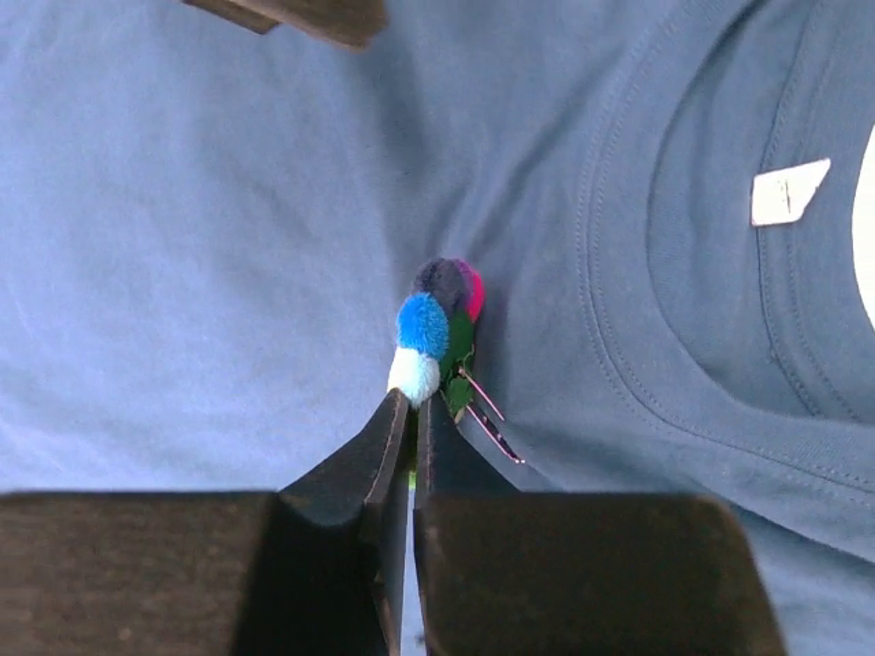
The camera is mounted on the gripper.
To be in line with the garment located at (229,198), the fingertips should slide 8.5cm to the left.
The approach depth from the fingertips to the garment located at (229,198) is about 11.1cm.
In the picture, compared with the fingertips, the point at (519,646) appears lower.
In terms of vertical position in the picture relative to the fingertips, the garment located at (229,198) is further up.
